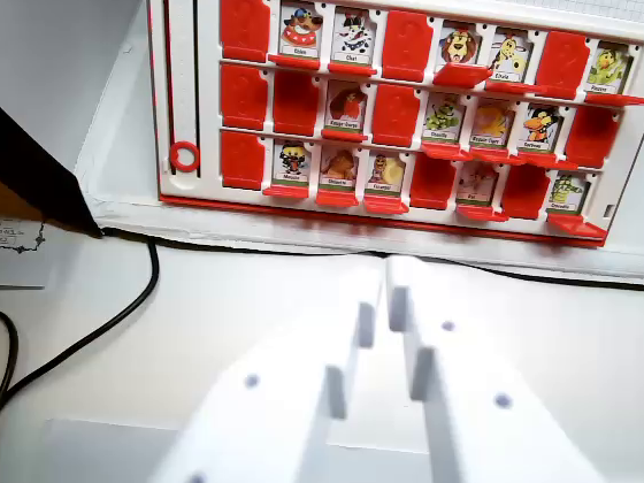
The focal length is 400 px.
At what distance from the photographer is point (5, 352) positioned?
253 mm

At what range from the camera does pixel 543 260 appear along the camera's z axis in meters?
0.284

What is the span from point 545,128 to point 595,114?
0.029 m

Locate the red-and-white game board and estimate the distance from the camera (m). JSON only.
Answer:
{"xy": [183, 38], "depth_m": 0.237}

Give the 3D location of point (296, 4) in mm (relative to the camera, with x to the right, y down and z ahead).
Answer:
(-15, -139, 231)

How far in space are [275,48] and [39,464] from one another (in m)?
0.272

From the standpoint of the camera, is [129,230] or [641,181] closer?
[129,230]

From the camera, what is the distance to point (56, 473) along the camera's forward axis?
0.749ft

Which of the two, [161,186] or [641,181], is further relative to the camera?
[641,181]

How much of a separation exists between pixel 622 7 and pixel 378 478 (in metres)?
0.312

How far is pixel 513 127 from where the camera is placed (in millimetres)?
254

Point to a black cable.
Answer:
(113, 322)

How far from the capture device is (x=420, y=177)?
0.267 m

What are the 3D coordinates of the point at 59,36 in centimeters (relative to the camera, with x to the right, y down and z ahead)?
(-16.6, -13.0, 25.6)

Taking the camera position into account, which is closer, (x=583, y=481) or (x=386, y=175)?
(x=583, y=481)

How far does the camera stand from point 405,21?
22.9cm

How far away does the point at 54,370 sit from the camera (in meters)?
0.252

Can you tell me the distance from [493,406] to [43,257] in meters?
0.306

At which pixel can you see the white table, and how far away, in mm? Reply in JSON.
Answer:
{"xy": [615, 347], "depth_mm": 273}

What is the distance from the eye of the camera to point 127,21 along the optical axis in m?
0.338
